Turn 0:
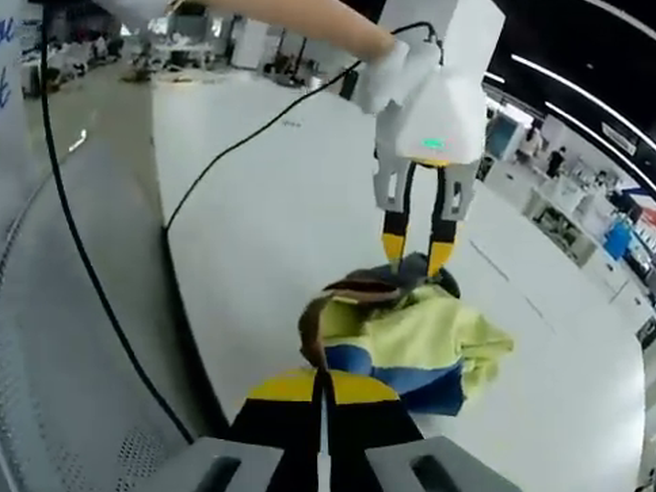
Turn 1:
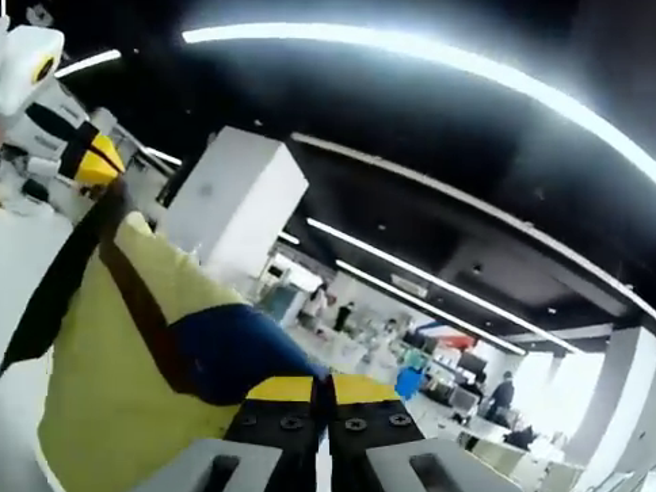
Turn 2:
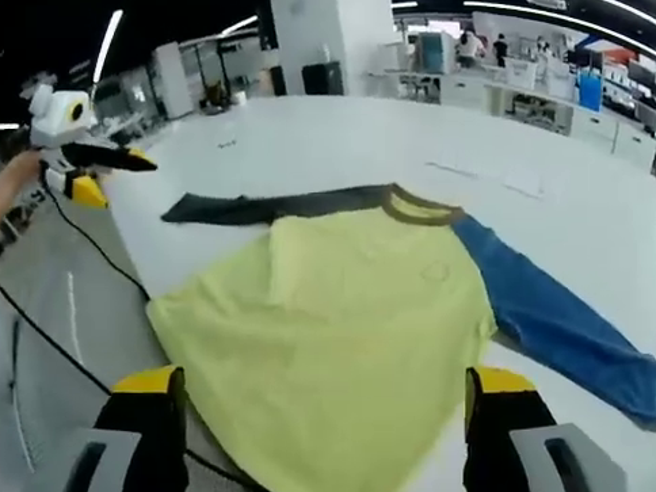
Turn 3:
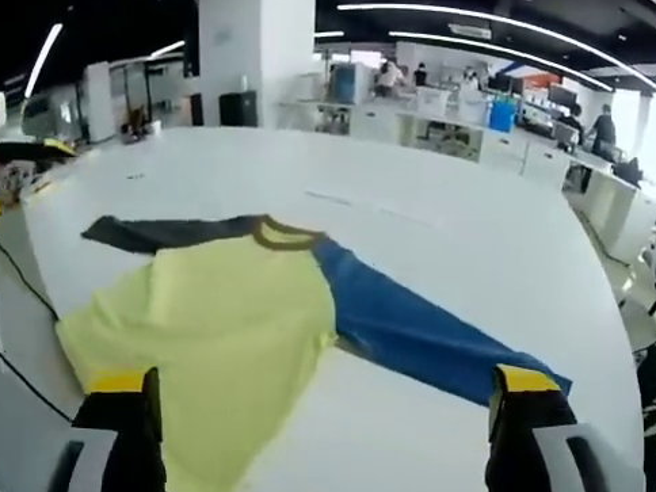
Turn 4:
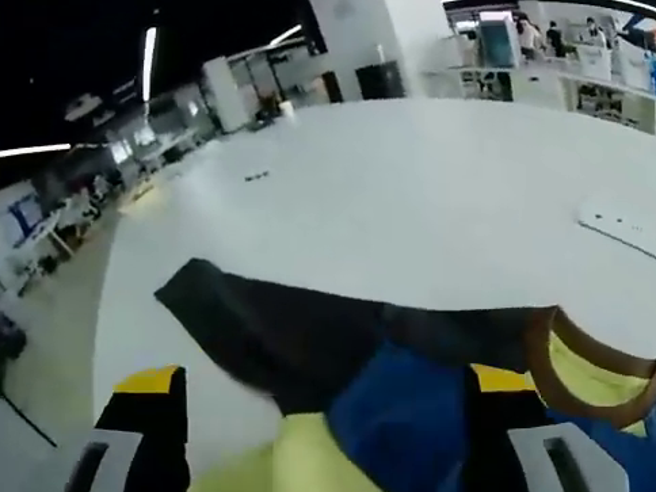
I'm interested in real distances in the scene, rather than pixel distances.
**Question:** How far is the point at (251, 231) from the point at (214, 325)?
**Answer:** Somewhere around 19.8 centimeters.

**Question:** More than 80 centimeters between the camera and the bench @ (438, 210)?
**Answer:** no

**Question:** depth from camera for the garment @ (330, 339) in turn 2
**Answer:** About 27.5 centimeters from the camera.

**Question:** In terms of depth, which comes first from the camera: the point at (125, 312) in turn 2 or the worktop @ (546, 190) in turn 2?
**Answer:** It's the point at (125, 312) in turn 2.

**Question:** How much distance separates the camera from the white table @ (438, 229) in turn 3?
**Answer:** The depth is 53.4 centimeters.

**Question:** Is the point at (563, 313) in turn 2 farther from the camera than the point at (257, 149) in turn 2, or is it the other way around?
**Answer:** The point at (257, 149) in turn 2 lies farther out.

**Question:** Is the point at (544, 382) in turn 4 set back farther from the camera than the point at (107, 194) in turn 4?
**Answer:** no

